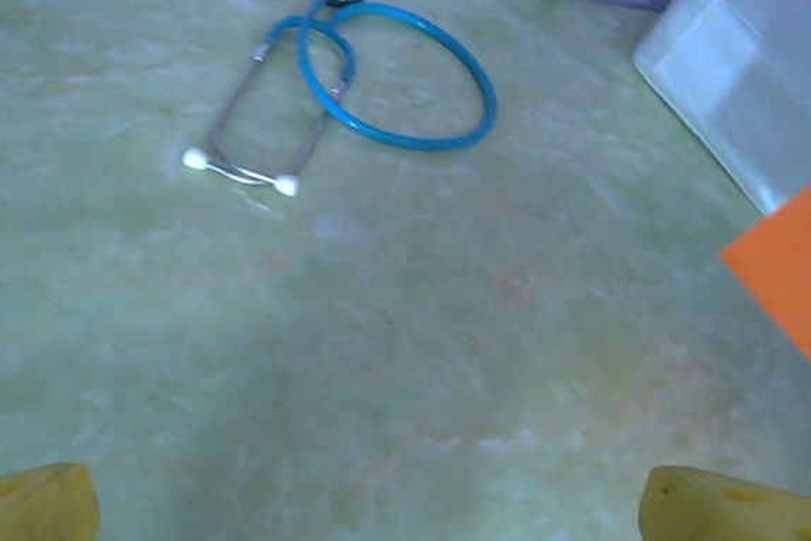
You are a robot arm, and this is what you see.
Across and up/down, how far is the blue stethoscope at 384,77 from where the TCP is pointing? 1 centimetre right and 1 centimetre up
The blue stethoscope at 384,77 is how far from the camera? 42 centimetres
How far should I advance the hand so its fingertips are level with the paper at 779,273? 19 centimetres
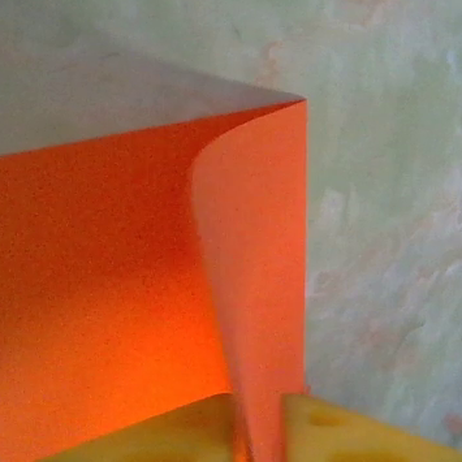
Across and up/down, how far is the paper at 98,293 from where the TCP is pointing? 4 centimetres left and 1 centimetre up
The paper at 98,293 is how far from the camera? 11 centimetres
